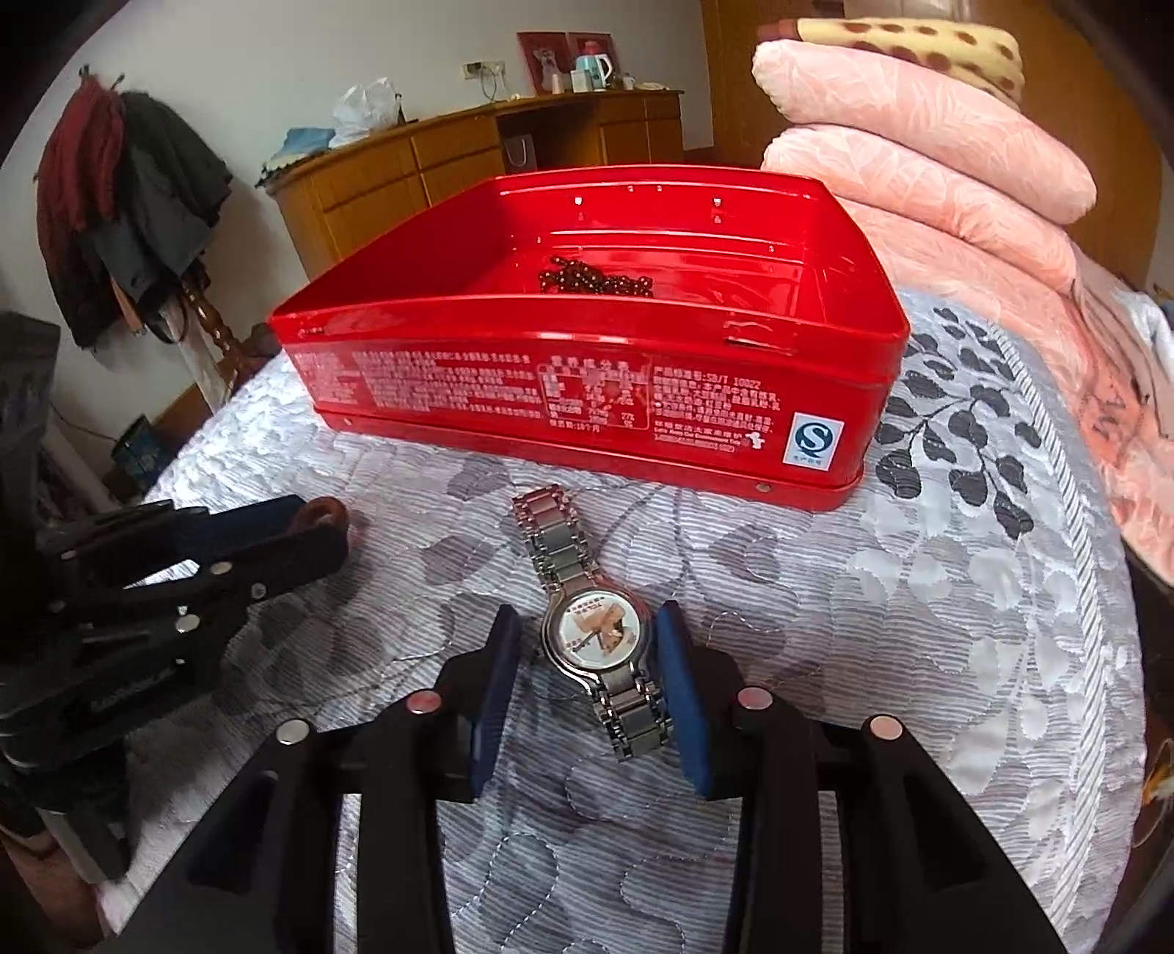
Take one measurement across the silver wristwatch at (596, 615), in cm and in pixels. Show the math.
True size ≈ 2.8 cm
Edges: (545, 652), (630, 592)
Apparent size = √((630 - 545)² + (652 - 592)²) = 104 px
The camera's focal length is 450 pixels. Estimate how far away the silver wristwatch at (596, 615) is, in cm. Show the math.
Depth = focal length × true size / apparent size = 450 × 2.8 / 104 = 12.1 cm
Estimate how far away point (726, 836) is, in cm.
8.4
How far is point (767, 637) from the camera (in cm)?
11.7
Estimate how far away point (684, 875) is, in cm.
7.9
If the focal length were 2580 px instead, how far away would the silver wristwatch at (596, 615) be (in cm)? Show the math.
Depth = focal length × true size / apparent size = 2580 × 2.8 / 104 = 69.5 cm
